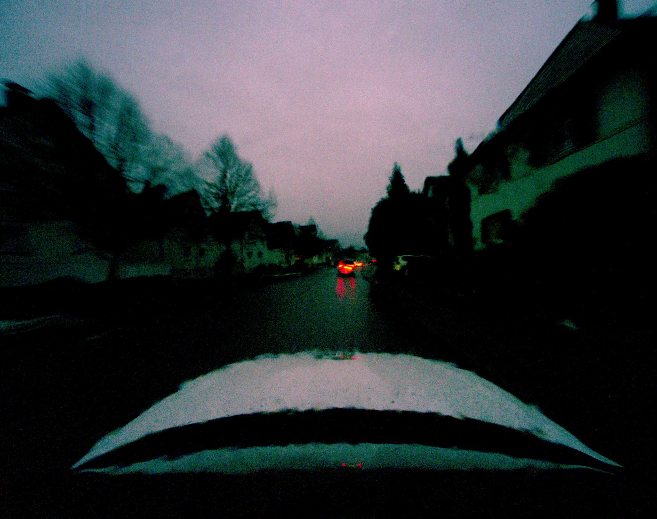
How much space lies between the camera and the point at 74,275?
13020 mm

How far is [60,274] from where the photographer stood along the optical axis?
12303mm

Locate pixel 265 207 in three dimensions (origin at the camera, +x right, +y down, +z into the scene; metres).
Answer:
(-5.36, -4.28, 20.86)

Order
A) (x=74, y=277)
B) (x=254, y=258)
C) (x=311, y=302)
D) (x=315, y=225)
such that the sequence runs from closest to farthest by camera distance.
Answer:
(x=311, y=302) → (x=74, y=277) → (x=254, y=258) → (x=315, y=225)

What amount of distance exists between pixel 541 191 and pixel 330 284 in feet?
35.1

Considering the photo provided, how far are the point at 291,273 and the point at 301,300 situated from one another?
2372 centimetres

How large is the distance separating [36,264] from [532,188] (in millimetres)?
22228

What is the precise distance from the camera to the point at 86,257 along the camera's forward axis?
1550 centimetres

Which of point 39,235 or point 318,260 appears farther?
point 318,260

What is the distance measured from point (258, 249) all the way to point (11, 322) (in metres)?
34.7

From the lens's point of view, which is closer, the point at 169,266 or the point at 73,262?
the point at 73,262

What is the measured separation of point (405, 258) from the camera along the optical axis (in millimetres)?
18728

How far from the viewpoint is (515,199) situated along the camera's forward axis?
11548 mm

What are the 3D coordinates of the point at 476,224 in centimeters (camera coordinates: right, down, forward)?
(902, -210, 1495)

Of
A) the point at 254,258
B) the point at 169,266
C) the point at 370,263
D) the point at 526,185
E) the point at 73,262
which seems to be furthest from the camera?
the point at 370,263

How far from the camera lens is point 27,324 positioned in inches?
251

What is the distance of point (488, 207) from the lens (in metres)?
13.7

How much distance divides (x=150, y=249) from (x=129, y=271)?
7255 millimetres

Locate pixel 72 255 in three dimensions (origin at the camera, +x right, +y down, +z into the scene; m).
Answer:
(-15.11, -0.23, 14.80)

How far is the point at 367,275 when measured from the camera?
22.4 m

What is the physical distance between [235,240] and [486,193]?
31960 millimetres

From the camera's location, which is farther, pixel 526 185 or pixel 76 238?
pixel 76 238

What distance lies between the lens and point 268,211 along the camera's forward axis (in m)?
19.2
